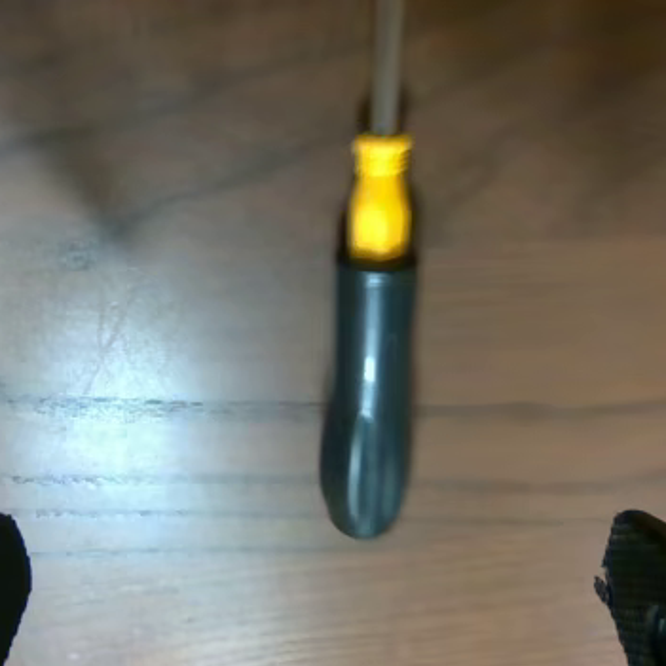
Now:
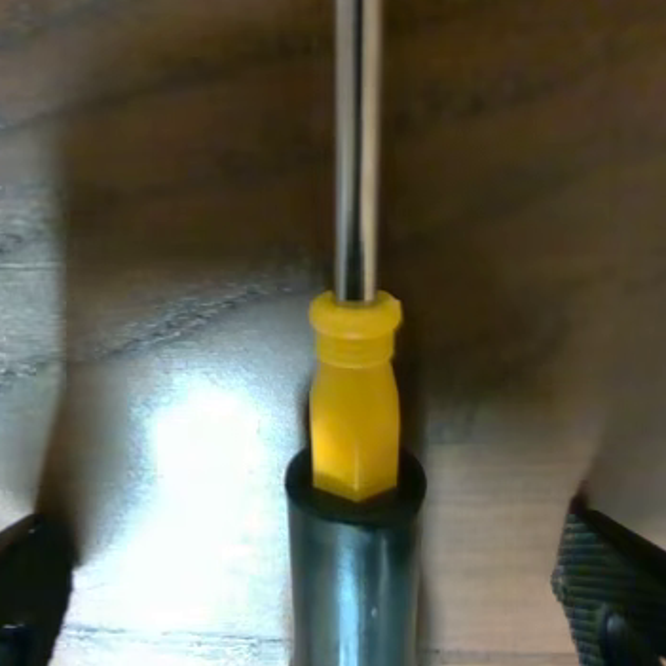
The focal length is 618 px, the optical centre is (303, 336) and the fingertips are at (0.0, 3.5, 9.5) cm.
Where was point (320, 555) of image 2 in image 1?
[354, 296]
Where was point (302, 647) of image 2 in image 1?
[337, 360]
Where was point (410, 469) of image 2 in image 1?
[409, 247]
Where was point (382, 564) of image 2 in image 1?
[398, 299]
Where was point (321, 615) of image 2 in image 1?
[353, 337]
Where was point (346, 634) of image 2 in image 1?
[371, 350]
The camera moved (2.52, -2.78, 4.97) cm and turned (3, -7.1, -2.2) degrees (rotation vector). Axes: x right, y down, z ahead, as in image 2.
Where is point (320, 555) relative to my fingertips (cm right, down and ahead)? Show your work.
In image 1: (354, 296)
Lens distortion: small
Corrected for the turn = (354, 296) rotated by (-3, 7.1, 2.2) degrees = (433, 332)
Shift in y = 332 - 555 = -223 px
Pixels from centre = 332 - 336 = -4 px
Depth = (focal length * move down - pixels from centre * move ahead) / shift = (618 * (-2.78) - (-4) * 4.97) / (-223) = (-1718.04 - (-19.88)) / (-223) = -1698.16 / (-223) = 7.6 cm
Right of the camera = (x - centre x) * depth / focal length = (320 - 303) * 7.6 / 618 = 0.2 cm
Down from the camera = (y - centre y) * depth / focal length = (555 - 336) * 7.6 / 618 = 2.7 cm
Offset = (right, down, depth) - fingertips = (0.2, 2.7, 7.6) - (0.0, 3.5, 9.5) = (0.2, -0.8, -1.9) cm
If I closed now, would that point be between the fingertips? maybe
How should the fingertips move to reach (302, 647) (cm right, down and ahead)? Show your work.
In image 1: (337, 360)
Lens distortion: small
Corrected for the turn = (337, 360) rotated by (-3, 7.1, 2.2) degrees = (413, 396)
Shift in y = 396 - 647 = -251 px
Pixels from centre = 396 - 336 = 60 px
Depth = (focal length * move down - pixels from centre * move ahead) / shift = (618 * (-2.78) - 60 * 4.97) / (-251) = (-1718.04 - 298.2) / (-251) = -2016.24 / (-251) = 8.0 cm
Right of the camera = (x - centre x) * depth / focal length = (302 - 303) * 8.0 / 618 = 0.0 cm
Down from the camera = (y - centre y) * depth / focal length = (647 - 336) * 8.0 / 618 = 4.0 cm
Offset = (right, down, depth) - fingertips = (0.0, 4.0, 8.0) - (0.0, 3.5, 9.5) = (0.0, 0.5, -1.5) cm
If I closed now, would that point be between the fingertips? yes
